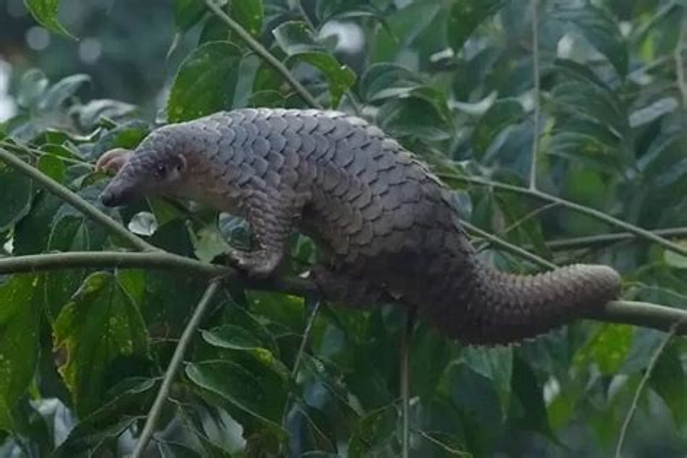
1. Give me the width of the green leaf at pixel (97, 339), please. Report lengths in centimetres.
9.2 cm.
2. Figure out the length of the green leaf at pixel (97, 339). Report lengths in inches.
5.5 in.
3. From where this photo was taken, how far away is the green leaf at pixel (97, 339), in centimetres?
216.0 cm.
